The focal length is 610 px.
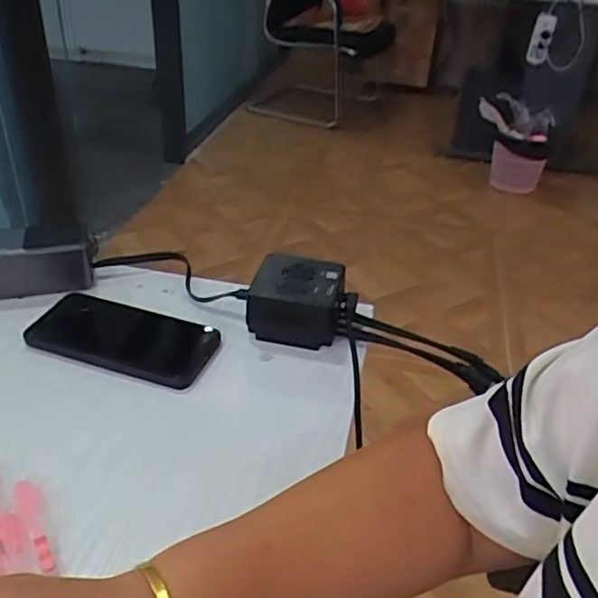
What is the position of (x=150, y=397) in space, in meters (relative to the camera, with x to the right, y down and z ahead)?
(-0.118, 0.078, 0.490)

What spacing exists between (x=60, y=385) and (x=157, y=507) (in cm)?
14.9

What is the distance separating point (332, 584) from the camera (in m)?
0.324

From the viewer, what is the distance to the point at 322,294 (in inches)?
21.13

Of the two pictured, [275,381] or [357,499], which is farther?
[275,381]

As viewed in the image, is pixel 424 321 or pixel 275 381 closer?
pixel 275 381

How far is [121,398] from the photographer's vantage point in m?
0.490

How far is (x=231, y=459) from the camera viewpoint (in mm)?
444

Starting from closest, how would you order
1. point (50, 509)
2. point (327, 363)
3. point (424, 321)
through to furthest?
1. point (50, 509)
2. point (327, 363)
3. point (424, 321)

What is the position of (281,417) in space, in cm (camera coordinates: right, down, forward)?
(-1.4, 9.3, 48.2)

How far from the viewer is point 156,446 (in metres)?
0.450

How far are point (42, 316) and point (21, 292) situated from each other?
0.180ft

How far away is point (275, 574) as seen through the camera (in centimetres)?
31.1

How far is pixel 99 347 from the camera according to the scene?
1.727 feet

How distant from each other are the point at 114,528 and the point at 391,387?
4.504 ft

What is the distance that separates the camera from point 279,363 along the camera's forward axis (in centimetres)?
53.3

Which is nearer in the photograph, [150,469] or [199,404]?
[150,469]

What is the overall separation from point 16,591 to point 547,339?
2.037 metres

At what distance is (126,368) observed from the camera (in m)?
0.509

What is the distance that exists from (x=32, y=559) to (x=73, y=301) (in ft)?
0.861

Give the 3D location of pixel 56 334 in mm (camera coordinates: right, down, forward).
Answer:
(-207, 30, 525)

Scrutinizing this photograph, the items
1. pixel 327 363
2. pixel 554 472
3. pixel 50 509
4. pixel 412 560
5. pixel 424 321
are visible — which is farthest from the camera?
pixel 424 321

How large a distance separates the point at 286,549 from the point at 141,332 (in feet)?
0.918
